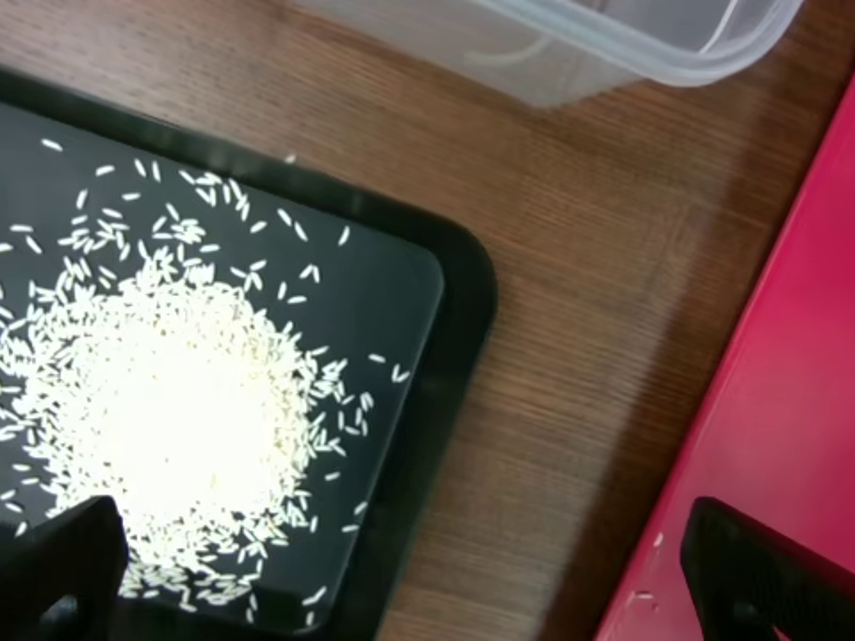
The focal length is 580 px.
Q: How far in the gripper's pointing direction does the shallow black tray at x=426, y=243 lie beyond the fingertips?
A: It's 13.1 cm.
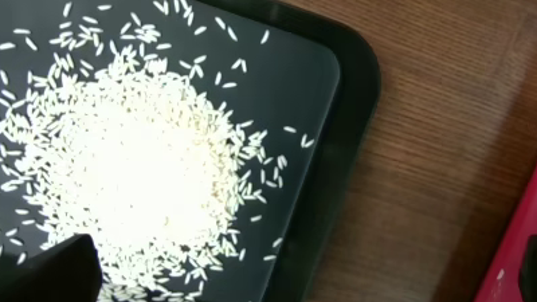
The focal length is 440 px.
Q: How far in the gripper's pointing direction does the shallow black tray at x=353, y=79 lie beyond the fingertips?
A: It's 12.6 cm.
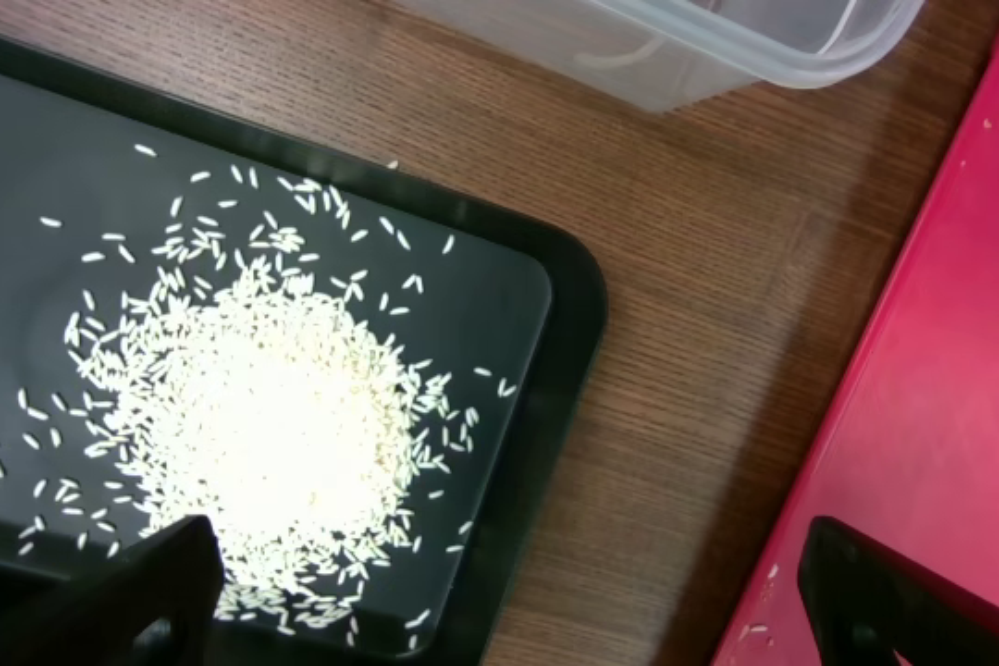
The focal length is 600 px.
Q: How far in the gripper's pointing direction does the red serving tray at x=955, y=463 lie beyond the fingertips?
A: It's 12.4 cm.
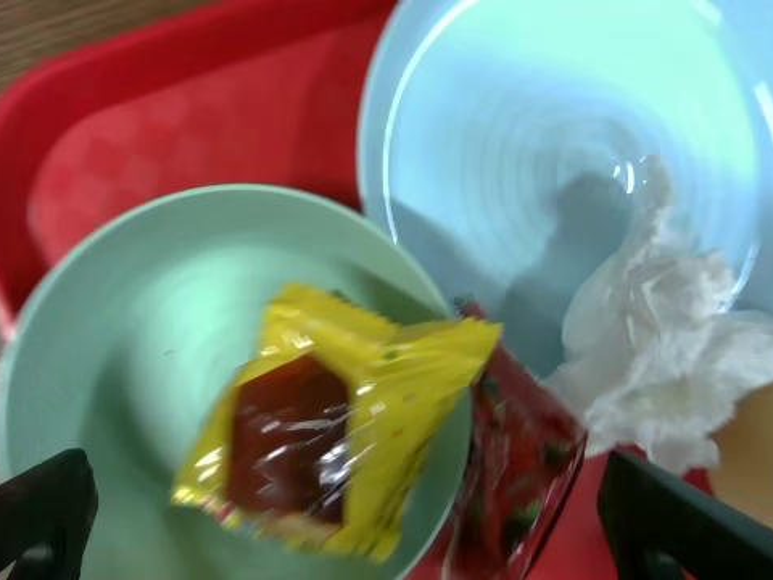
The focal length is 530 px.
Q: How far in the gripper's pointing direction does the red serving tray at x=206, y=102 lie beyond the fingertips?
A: It's 11.8 cm.
